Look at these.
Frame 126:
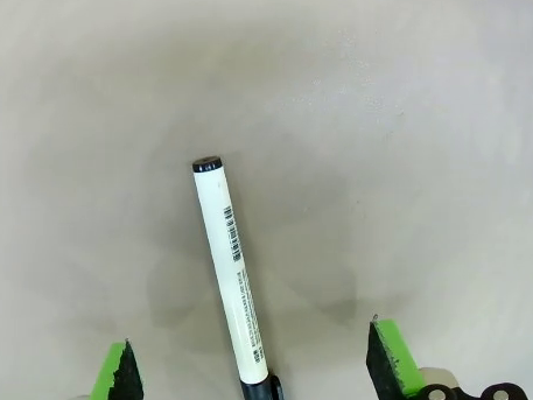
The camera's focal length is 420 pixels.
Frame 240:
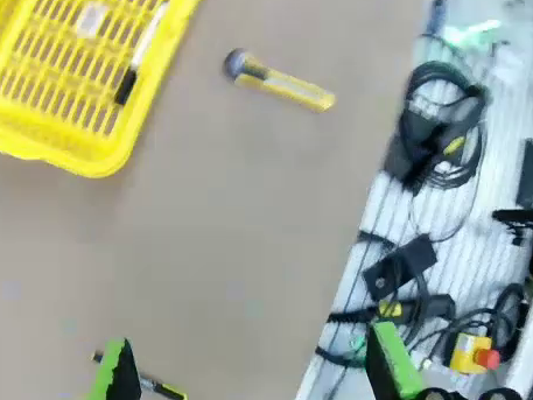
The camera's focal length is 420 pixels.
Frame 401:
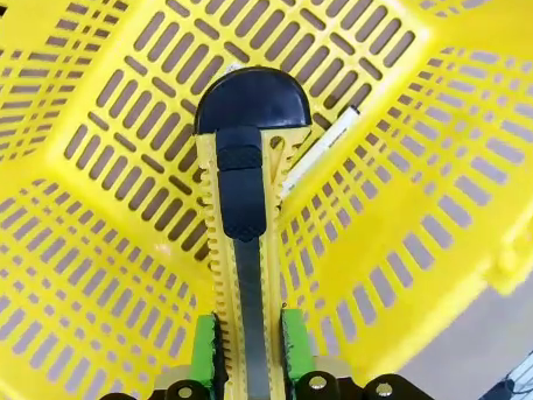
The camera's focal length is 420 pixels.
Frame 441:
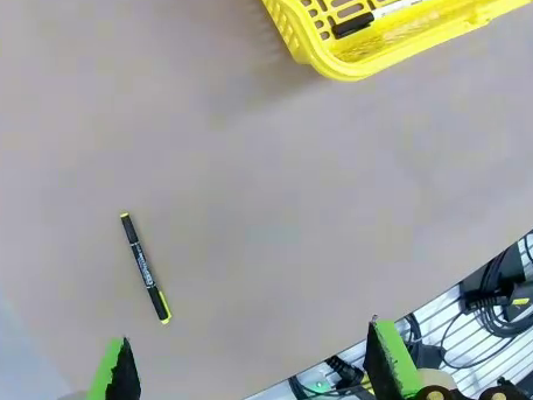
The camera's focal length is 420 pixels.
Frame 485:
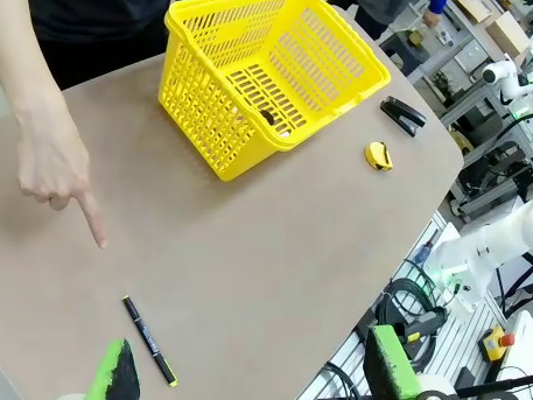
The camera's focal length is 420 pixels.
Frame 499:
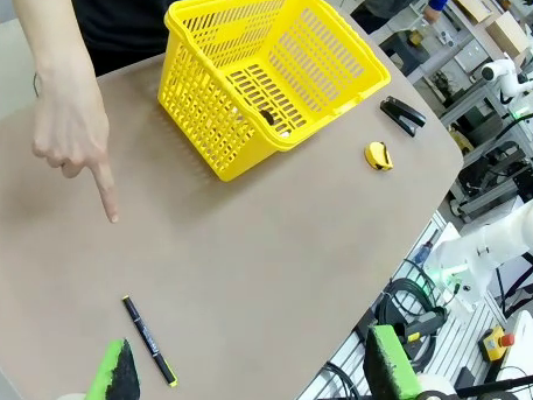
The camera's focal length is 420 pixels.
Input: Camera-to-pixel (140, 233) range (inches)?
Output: 22.6 inches
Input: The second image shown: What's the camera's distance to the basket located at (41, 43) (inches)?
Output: 17.2 inches
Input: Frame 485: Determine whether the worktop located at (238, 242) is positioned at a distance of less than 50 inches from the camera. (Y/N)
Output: Y
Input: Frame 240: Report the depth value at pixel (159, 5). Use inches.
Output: 18.4 inches
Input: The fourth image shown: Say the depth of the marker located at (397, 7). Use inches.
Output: 17.0 inches
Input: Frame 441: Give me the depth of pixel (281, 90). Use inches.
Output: 17.3 inches
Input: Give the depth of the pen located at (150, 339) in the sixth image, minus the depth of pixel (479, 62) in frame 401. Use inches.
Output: 11.3 inches
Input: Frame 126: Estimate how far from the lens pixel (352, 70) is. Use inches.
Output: 5.2 inches
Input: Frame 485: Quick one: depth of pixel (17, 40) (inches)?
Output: 14.9 inches
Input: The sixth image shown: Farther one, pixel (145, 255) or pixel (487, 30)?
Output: pixel (487, 30)
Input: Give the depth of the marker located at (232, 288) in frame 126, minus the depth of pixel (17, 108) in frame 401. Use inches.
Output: -3.3 inches
